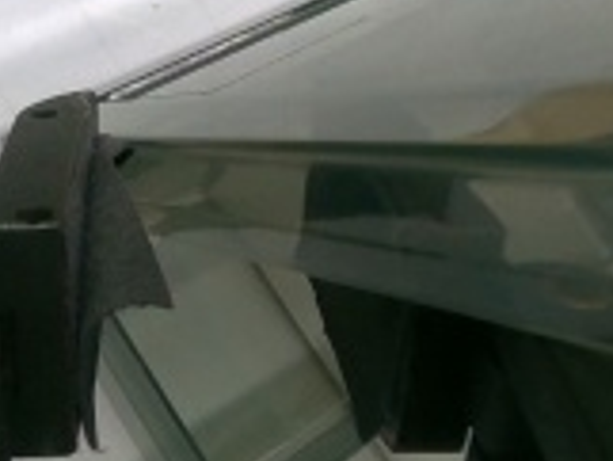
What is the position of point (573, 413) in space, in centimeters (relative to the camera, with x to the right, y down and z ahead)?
(2.0, 1.4, 6.8)

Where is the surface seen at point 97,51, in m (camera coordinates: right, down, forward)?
(-0.053, -0.045, 0.202)

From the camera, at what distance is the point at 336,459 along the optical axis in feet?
0.611

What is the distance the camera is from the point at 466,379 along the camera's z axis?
8.7cm

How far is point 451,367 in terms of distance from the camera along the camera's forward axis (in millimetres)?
88

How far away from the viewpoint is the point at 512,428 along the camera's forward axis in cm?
7.6

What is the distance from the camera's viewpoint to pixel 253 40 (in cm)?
22.0

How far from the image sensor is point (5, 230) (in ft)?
0.260

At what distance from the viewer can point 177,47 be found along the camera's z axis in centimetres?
21.1

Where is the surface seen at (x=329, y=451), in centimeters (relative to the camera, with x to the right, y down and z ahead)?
(0.4, 4.9, 18.6)

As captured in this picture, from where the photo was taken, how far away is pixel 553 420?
6.9 centimetres

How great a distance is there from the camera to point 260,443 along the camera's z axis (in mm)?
181
